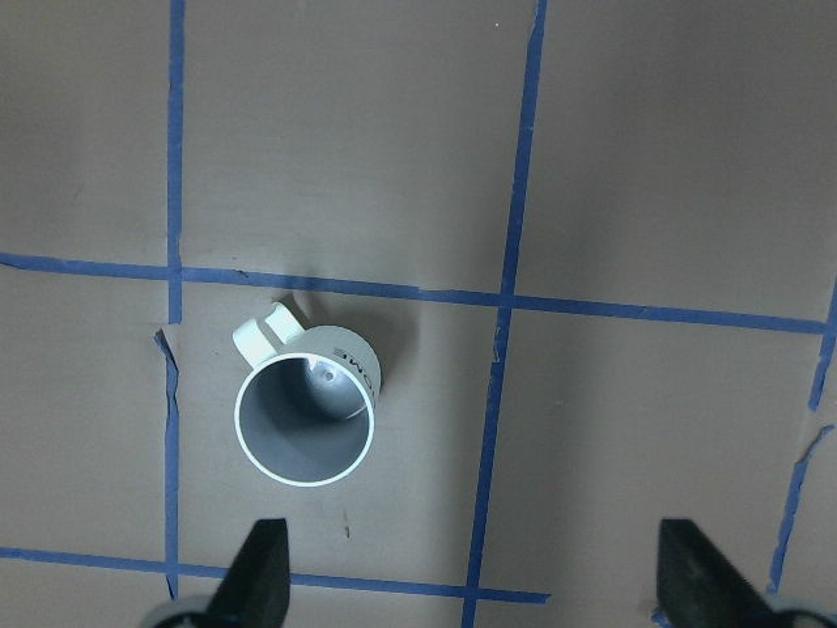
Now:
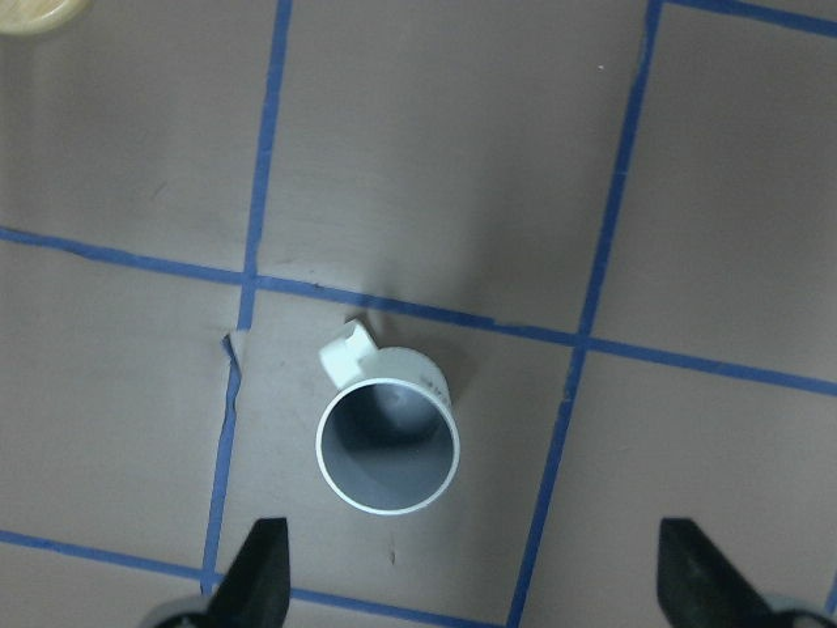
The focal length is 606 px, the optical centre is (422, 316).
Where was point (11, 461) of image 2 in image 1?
out of view
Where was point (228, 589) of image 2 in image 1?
on the gripper
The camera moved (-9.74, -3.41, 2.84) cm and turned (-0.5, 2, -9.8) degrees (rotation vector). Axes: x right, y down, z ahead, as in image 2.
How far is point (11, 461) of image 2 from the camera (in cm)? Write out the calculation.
Match in image 1: out of view, so can't triangulate
Estimated depth ~ 43.1 cm
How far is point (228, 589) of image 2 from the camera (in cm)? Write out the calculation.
Match in image 1: it moves with the camera, so can't triangulate
Estimated depth ~ 11.4 cm
